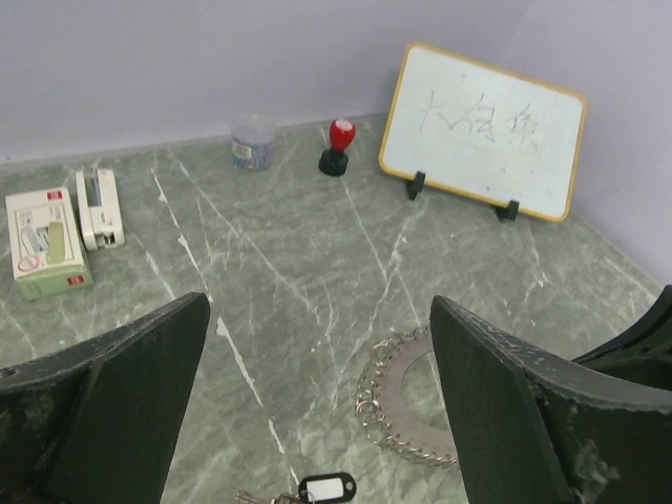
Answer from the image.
Which way should the camera pan to bring the stapler located at <101, 226> to the centre of the view, right or left? Format: JSON
=> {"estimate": "left"}
Relative to the stapler located at <101, 226>, is the camera's pointing error a leftward one? Format: JSON
=> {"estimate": "no"}
